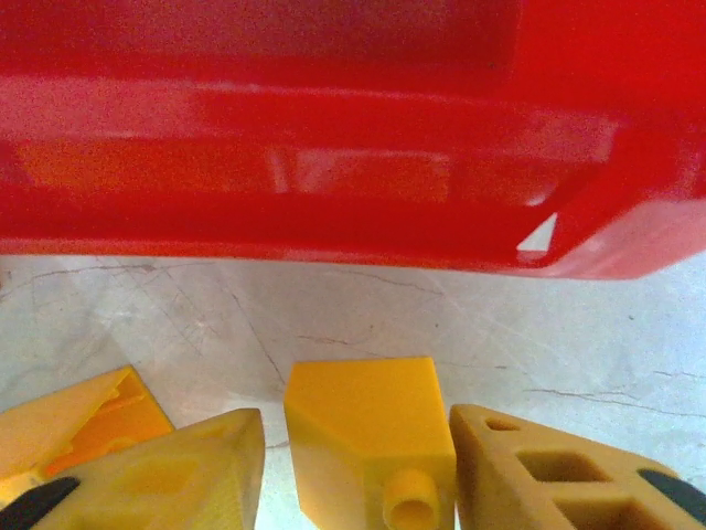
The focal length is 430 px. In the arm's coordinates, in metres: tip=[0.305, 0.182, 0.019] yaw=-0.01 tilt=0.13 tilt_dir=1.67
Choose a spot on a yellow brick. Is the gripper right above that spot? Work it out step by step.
Yellow brick: at (365, 425)
Spot straight below the gripper: (354, 430)
Offset right in the picture ≈ 0.003 m
Offset up in the picture ≈ 0.011 m
Picture right, in the arm's axes = (cos(yaw), sin(yaw)) = (cos(-0.01), sin(-0.01)) = (1.000, -0.010)
Picture up, in the arm's axes = (-sin(yaw), cos(yaw)) = (0.010, 1.000)
Move = offset right × picture right + offset up × picture up = 0.003 × (1.000, -0.010) + 0.011 × (0.010, 1.000) = (0.003, 0.011) m
Goal = tip + move = (0.305, 0.182) + (0.003, 0.011) = (0.308, 0.193) m
Length of the move = √(0.003² + 0.011²) = 0.011 m
Lined up (within 0.02 m)? 0.011 < 0.02, so yes
